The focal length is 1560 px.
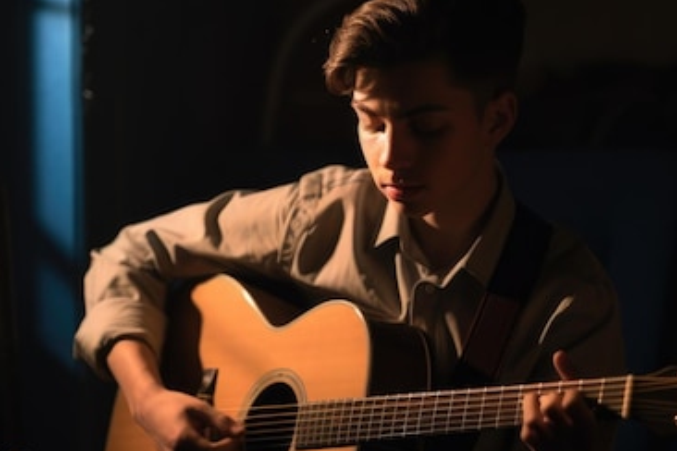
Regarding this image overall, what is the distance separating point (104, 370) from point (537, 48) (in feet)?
4.38

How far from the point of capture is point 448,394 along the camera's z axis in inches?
73.2

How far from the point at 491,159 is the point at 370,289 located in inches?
9.5

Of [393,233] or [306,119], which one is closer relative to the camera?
[393,233]

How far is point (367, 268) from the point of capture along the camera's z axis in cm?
209

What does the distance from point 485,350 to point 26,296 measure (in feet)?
3.39

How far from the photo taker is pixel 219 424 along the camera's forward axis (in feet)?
6.85

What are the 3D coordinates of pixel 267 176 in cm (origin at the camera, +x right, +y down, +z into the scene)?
(-12, -8, 268)

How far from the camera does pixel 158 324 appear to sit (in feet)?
7.55

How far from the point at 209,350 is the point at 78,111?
1.98ft

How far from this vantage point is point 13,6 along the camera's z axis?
2667mm

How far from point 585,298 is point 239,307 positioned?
1.74 feet

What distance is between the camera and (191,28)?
289 cm

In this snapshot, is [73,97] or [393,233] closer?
[393,233]

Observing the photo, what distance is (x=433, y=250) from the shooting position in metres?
2.05

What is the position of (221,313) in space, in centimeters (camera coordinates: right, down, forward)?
(-17, 13, 224)

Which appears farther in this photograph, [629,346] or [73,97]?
[73,97]

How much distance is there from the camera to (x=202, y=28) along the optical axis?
292 cm

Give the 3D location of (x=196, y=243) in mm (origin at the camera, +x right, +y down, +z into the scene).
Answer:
(-206, 26, 2284)

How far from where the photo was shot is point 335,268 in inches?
83.6

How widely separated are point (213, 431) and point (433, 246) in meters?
0.39
